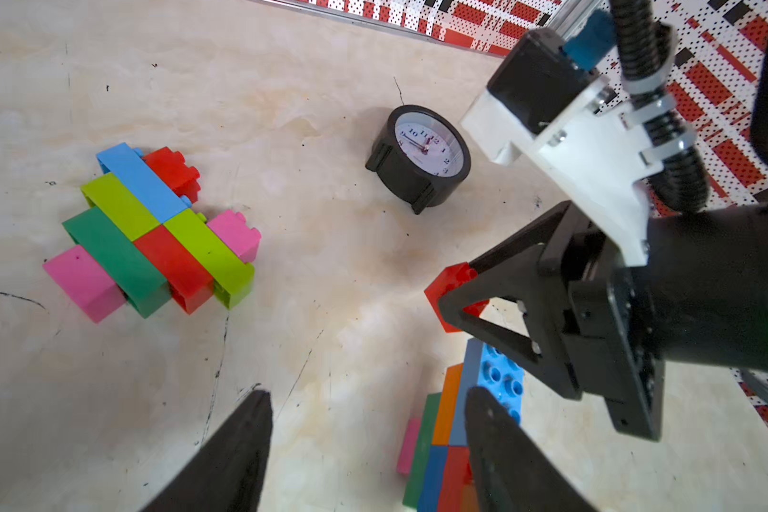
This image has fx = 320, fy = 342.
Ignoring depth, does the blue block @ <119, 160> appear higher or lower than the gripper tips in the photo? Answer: higher
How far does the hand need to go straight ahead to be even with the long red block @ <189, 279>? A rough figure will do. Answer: 101 mm
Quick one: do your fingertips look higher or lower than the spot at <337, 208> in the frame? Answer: lower
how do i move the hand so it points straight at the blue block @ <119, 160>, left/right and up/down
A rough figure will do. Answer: left 167 mm, up 26 mm
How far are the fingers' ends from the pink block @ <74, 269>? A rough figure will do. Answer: 185 mm
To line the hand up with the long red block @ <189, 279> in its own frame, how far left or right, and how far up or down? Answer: left 110 mm, down 31 mm
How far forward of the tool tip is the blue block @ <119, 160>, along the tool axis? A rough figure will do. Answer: 150 mm
